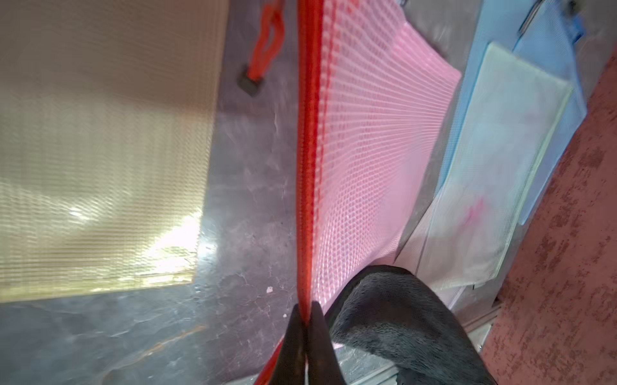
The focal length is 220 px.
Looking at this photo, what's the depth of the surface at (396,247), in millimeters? 291 millimeters, roughly.
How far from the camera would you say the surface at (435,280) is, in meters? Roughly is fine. 0.37 meters, roughly.
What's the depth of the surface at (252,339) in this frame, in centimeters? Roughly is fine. Its depth is about 23 centimeters.
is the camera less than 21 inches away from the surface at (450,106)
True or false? True
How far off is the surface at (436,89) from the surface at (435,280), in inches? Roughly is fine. roughly 12 inches
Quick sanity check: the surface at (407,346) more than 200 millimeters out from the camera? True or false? True
